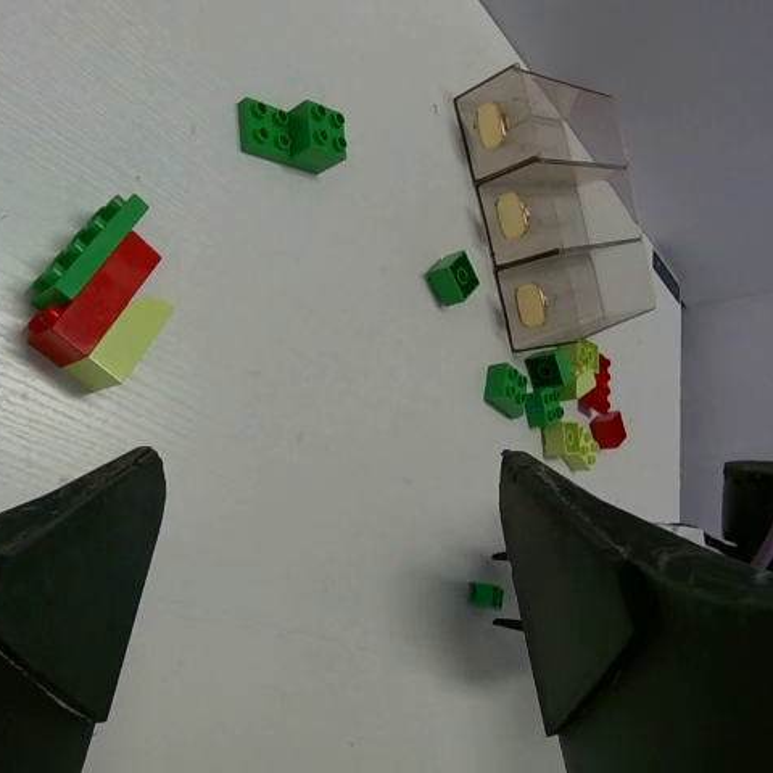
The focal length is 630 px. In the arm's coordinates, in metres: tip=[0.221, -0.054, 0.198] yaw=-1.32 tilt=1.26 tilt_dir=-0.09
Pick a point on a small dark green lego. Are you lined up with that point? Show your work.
Small dark green lego: pixel (451, 277)
Spot straight below the gripper: (28, 496)
Offset right in the picture ≈ 0.279 m
Offset up in the picture ≈ 0.181 m
Picture right, in the arm's axes = (cos(yaw), sin(yaw)) = (cos(-1.32), sin(-1.32)) = (0.248, -0.969)
Picture up, in the arm's axes = (-sin(yaw), cos(yaw)) = (0.969, 0.248)
Move = offset right · picture right + offset up · picture up = 0.279 · (0.248, -0.969) + 0.181 · (0.969, 0.248) = (0.245, -0.225) m
Goal = tip + move = (0.221, -0.054) + (0.245, -0.225) = (0.466, -0.279) m
Distance to move = √(0.245² + (-0.225)²) = 0.333 m
Lined up (within 0.02 m)? 0.333 ≥ 0.02, so no
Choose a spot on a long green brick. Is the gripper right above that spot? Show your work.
Long green brick: pixel (111, 224)
Spot straight below the gripper: (28, 496)
Offset right in the picture ≈ 0.009 m
Offset up in the picture ≈ 0.123 m
Picture right, in the arm's axes = (cos(yaw), sin(yaw)) = (cos(-1.32), sin(-1.32)) = (0.248, -0.969)
Picture up, in the arm's axes = (-sin(yaw), cos(yaw)) = (0.969, 0.248)
Move = offset right · picture right + offset up · picture up = 0.009 · (0.248, -0.969) + 0.123 · (0.969, 0.248) = (0.121, 0.022) m
Goal = tip + move = (0.221, -0.054) + (0.121, 0.022) = (0.342, -0.032) m
Distance to move = √(0.121² + 0.022²) = 0.123 m
Lined up (within 0.02 m)? 0.123 ≥ 0.02, so no
